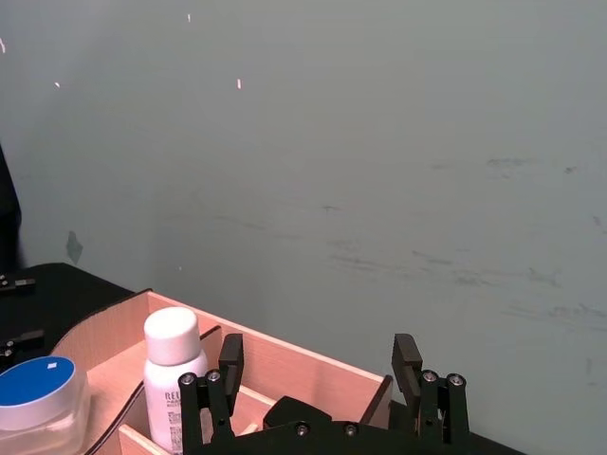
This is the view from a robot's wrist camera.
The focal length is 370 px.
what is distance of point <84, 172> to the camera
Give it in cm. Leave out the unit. 70.1
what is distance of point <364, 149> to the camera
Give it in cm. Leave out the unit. 39.9
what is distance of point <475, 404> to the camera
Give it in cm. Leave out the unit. 40.0
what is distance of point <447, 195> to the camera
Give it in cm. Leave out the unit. 36.5
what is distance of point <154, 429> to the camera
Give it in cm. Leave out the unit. 26.1
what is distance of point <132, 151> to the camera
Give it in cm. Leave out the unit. 61.0
